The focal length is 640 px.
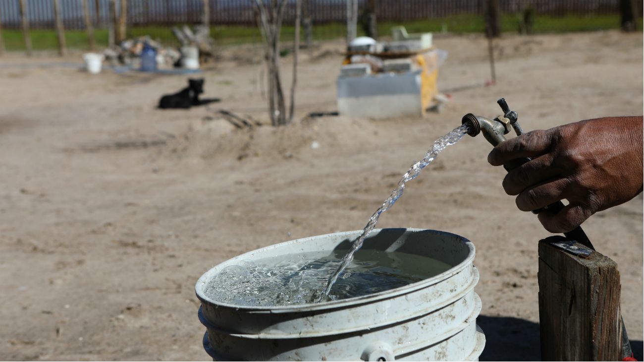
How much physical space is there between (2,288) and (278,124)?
4856 millimetres

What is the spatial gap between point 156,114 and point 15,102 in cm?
422

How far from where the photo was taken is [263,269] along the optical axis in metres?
2.19

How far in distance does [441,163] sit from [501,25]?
50.7 ft

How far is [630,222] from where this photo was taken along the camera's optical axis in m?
4.75

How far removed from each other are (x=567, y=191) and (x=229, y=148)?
635 centimetres

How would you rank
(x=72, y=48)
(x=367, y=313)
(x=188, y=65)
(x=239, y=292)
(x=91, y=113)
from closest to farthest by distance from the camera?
1. (x=367, y=313)
2. (x=239, y=292)
3. (x=91, y=113)
4. (x=188, y=65)
5. (x=72, y=48)

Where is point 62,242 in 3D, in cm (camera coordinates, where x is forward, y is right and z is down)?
(505, -206, 48)

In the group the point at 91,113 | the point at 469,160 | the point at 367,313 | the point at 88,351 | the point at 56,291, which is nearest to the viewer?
the point at 367,313

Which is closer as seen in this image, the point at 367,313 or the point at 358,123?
the point at 367,313

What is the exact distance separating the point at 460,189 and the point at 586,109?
3.39 m

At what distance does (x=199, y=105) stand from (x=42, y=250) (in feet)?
24.3

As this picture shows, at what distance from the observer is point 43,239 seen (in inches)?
202

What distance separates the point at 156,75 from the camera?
712 inches

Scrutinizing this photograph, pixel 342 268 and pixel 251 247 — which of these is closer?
pixel 342 268

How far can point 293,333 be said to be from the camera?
1.61 meters

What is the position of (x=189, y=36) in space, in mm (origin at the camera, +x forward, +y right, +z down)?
(21938, -4562, -4971)

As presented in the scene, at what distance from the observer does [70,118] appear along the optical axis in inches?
456

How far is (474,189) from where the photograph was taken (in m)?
5.80

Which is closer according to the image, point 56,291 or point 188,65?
point 56,291

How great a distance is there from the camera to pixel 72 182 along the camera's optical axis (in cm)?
712

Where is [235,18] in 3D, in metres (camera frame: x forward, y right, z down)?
(30.05, -4.10, -7.65)

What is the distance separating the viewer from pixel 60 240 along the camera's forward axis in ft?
16.8
